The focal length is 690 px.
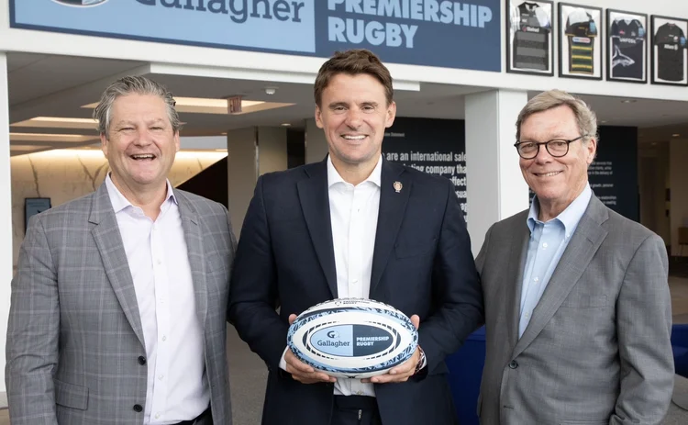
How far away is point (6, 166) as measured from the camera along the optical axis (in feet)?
16.0

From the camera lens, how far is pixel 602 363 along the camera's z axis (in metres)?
1.82

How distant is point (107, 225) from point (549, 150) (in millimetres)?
1234

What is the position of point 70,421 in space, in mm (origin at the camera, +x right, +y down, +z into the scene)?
(-728, 556, 1836)

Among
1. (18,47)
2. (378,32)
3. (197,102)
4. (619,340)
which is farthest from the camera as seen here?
(197,102)

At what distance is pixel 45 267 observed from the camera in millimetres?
1812

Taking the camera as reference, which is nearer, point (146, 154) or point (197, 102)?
point (146, 154)

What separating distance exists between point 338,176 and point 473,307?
0.56 m

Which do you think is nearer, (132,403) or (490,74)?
(132,403)

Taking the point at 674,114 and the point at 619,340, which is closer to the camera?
the point at 619,340

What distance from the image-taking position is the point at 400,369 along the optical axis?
1.75m

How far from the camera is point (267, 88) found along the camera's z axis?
6484 mm

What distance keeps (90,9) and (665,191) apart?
19.1 m

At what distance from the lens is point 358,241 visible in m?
1.95

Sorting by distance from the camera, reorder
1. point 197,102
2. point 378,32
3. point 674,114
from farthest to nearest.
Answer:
point 674,114 → point 197,102 → point 378,32

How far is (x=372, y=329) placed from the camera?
1.74m

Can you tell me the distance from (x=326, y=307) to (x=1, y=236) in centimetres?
391

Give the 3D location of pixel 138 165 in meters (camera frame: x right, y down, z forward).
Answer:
(-0.56, -0.13, 1.87)

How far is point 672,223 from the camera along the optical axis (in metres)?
16.3

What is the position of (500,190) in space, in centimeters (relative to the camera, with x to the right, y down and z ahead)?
(166, -23, 733)

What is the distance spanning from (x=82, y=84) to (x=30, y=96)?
4.28 feet

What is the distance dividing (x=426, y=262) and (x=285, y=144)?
30.1 ft

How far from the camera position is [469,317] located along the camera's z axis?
202 cm
